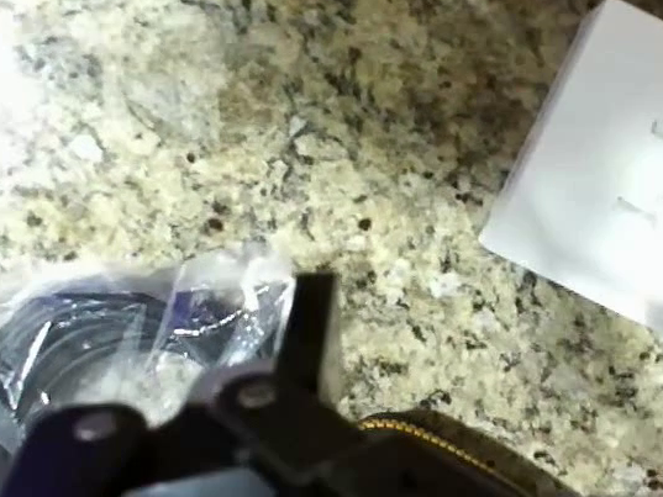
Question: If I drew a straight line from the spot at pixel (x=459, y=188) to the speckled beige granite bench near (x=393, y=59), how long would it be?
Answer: 0.058 m.

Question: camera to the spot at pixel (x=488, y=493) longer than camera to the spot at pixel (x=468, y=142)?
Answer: No.

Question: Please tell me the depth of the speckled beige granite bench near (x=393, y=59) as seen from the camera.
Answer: 0.359 m.

